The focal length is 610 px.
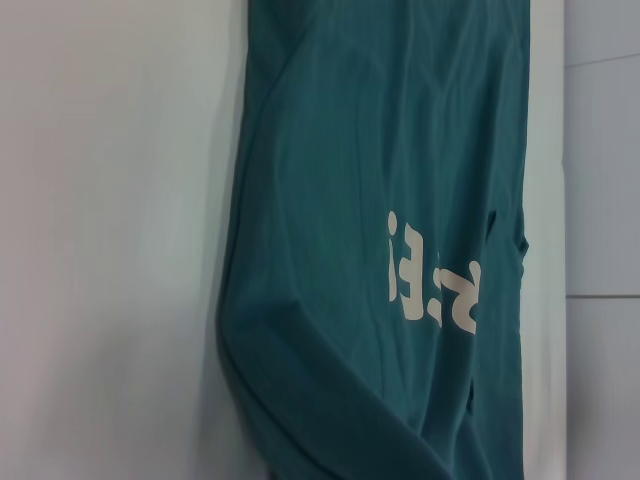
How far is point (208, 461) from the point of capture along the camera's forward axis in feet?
0.650

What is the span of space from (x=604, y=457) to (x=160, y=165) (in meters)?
0.880

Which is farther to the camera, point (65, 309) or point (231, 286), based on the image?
point (231, 286)

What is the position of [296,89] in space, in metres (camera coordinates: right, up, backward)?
(-0.006, 0.059, -0.231)

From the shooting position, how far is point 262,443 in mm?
217

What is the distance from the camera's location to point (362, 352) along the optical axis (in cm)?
27.6

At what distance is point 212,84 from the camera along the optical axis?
20.8 centimetres

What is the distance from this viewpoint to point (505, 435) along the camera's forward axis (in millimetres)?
490

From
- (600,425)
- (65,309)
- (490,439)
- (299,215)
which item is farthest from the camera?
(600,425)

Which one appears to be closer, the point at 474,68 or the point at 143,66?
the point at 143,66

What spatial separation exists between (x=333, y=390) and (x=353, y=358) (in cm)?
5.5

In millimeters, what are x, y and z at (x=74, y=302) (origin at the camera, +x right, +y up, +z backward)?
(-61, -15, -157)

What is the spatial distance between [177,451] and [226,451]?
0.024 meters

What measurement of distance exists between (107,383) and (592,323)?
887mm

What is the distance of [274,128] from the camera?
221mm

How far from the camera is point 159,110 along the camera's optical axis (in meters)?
0.186

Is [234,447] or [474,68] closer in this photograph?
[234,447]

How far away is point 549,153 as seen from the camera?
2.763 ft

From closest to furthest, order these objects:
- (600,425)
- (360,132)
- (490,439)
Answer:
1. (360,132)
2. (490,439)
3. (600,425)

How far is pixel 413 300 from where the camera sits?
35.1 centimetres

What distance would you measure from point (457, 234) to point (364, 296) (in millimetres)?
159

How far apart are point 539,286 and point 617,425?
0.968 ft

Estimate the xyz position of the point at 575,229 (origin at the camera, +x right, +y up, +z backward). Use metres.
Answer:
(0.408, 0.023, -0.957)
